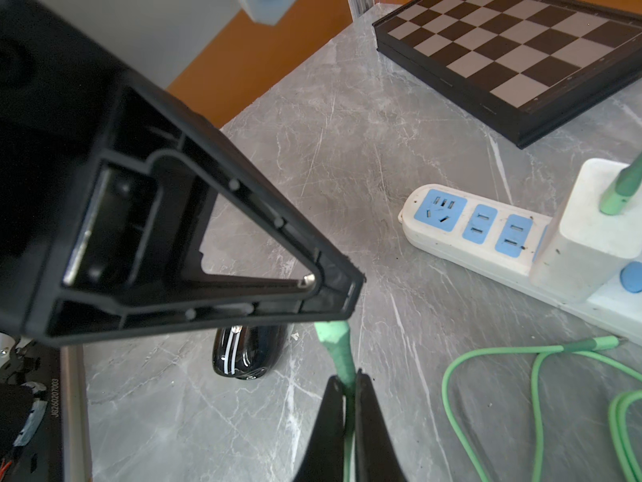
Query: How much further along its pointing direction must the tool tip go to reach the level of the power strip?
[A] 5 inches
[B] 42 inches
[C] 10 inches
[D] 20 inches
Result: A
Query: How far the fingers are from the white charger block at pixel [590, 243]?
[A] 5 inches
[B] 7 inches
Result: A
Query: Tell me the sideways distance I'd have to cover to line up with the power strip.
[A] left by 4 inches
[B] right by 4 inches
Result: B
